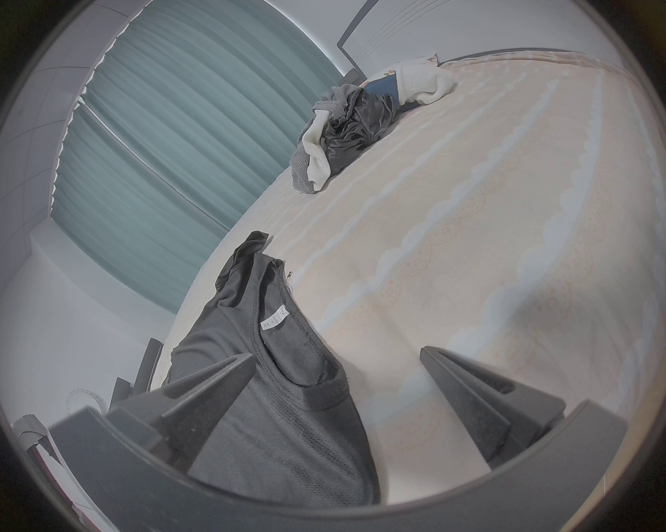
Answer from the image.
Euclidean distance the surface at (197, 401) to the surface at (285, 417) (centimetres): 8.2
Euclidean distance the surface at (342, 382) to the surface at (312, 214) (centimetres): 23.9
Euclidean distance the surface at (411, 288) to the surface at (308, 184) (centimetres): 28.7
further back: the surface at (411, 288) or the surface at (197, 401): surface at (411, 288)
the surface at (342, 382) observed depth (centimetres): 9.3
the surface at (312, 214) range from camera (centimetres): 27.6
